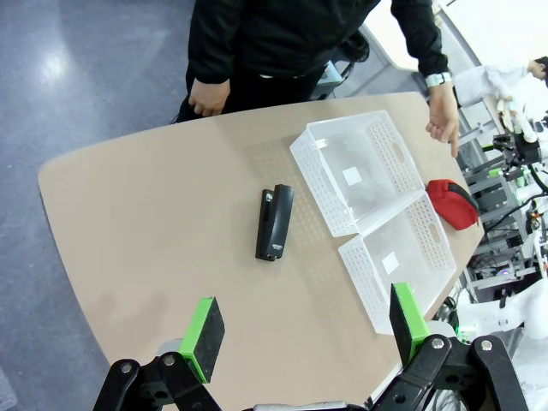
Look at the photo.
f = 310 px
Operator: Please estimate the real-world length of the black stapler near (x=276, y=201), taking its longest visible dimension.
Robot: 11.8 cm
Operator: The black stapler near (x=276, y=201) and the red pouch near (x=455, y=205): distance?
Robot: 60.2 cm
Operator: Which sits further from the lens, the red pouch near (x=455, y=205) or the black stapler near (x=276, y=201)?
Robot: the red pouch
